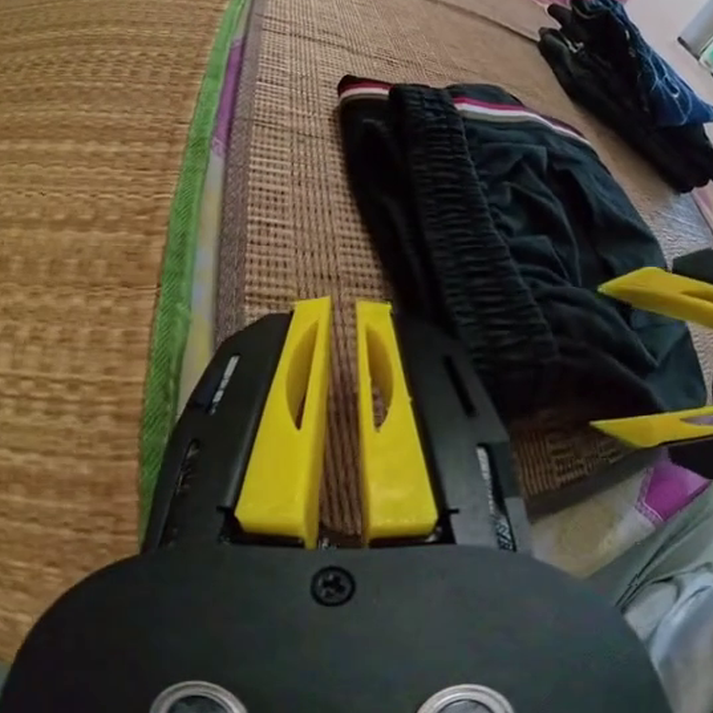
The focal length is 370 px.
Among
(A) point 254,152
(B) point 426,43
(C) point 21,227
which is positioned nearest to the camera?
(C) point 21,227

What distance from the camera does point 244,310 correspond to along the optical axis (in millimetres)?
202

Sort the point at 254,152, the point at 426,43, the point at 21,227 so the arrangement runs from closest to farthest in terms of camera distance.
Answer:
the point at 21,227 → the point at 254,152 → the point at 426,43

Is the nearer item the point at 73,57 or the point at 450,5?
the point at 73,57

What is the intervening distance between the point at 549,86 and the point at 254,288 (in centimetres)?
66.9

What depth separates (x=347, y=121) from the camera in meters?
0.264

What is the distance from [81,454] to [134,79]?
28.8cm

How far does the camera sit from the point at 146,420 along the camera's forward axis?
0.163 metres

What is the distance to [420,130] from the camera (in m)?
0.226

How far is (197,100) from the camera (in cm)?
23.2

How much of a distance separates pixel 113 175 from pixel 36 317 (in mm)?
105

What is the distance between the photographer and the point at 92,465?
5.79 inches

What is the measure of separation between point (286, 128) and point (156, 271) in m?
0.165

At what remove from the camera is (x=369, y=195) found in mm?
256

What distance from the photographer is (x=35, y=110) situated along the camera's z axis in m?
0.178

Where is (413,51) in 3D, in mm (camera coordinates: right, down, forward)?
(79, -393, 379)

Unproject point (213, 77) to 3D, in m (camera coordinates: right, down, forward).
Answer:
(-0.123, -0.233, 0.245)

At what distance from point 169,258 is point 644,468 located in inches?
16.55

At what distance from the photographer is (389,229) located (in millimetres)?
244

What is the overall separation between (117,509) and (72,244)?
5.75 inches

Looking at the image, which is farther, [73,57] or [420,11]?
[420,11]

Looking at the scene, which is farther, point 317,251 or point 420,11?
point 420,11

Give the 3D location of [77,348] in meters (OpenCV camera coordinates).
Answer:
(-0.141, 0.001, 0.159)
